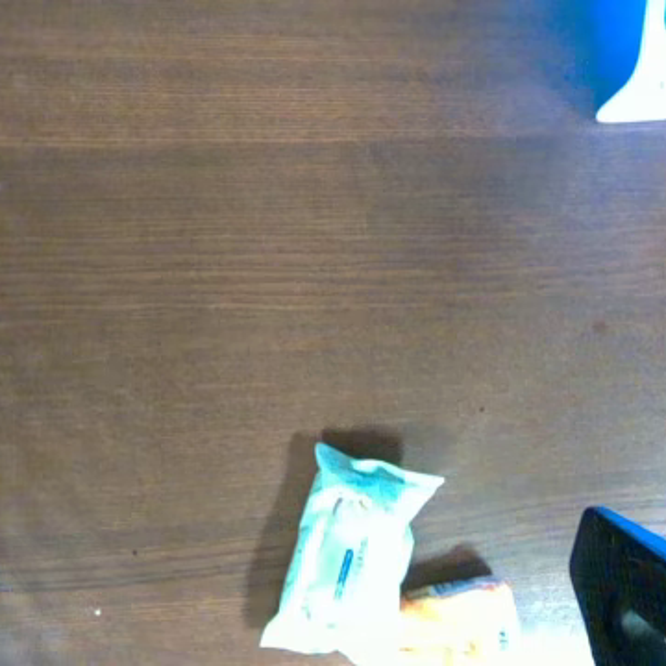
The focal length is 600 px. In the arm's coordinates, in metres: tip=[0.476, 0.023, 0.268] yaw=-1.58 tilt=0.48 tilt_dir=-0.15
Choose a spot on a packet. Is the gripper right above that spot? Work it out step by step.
Packet: pixel (339, 604)
Where the gripper would land: (245, 395)
Error right in the image ≈ 0.056 m
Error up in the image ≈ -0.118 m
Image right, in the arm's axes = (cos(yaw), sin(yaw)) = (cos(-1.58), sin(-1.58)) = (-0.009, -1.000)
Image up, in the arm's axes = (-sin(yaw), cos(yaw)) = (1.000, -0.009)
Move = error right * image right + error up * image up = 0.056 * (-0.009, -1.000) + (-0.118) * (1.000, -0.009) = (-0.119, -0.055) m
Goal = tip + move = (0.476, 0.023) + (-0.119, -0.055) = (0.357, -0.032) m
Length of the move = sqrt((-0.119)^2 + (-0.055)^2) = 0.131 m
Lined up (within 0.02 m)? 0.131 >= 0.02, so no
